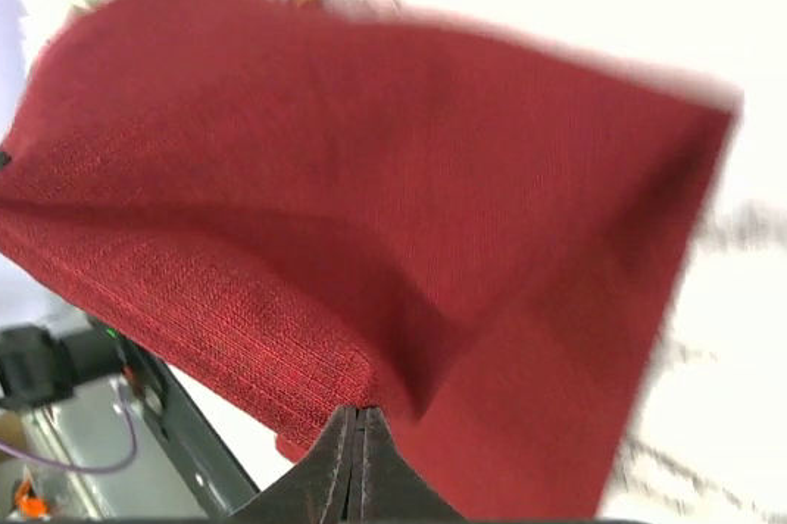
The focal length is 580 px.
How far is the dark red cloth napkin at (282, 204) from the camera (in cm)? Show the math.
Actual size ≈ 23.8 cm
Endpoints: (18, 112), (654, 334)
Size in the image = √((654 - 18)² + (334 - 112)²) = 674 px
Depth = focal length × actual size / size in the image = 580 × 23.8 / 674 = 20.5 cm
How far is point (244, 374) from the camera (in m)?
0.157
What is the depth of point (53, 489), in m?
1.911
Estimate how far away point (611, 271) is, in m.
0.217
